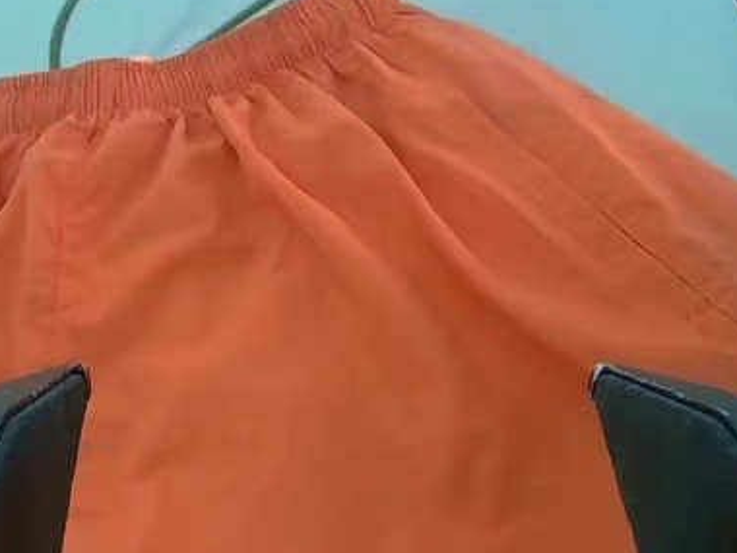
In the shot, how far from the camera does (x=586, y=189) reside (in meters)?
0.255

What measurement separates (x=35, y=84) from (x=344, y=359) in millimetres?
205

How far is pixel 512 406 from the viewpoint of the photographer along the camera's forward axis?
0.221 metres

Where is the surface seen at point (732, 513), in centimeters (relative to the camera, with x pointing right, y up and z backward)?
(3.6, -2.4, -7.9)

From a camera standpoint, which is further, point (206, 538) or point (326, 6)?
point (326, 6)

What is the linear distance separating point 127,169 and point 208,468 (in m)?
0.137

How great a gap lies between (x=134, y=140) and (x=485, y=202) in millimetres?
147

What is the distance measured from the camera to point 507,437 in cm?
21.6

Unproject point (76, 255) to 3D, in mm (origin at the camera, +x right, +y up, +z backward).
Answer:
(-110, 9, -279)

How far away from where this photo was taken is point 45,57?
0.403 metres

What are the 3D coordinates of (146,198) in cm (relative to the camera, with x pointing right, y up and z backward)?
(-8.6, 3.0, -29.3)

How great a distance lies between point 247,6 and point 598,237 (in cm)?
23.4

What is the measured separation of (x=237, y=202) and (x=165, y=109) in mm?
73

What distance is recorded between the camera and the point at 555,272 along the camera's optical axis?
24.1cm

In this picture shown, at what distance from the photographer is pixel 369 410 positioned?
22.6cm

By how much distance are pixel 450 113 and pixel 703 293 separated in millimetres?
107

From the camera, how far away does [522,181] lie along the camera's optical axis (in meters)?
0.263

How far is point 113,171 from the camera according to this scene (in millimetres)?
303

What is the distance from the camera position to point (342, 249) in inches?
10.15
